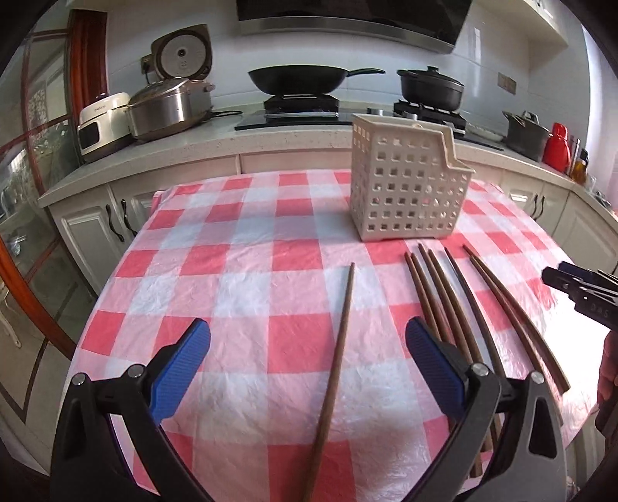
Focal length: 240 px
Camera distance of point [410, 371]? Point [410, 371] appears at a camera distance of 0.165 metres.
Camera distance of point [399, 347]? Point [399, 347] appears at a camera distance of 0.183 metres.
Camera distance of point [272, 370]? Point [272, 370] appears at a camera distance of 0.172 metres.
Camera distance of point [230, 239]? Point [230, 239] appears at a camera distance of 0.306 metres.
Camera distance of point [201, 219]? Point [201, 219] appears at a camera distance of 0.350 metres.
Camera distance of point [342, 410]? Point [342, 410] appears at a camera distance of 0.145 metres.
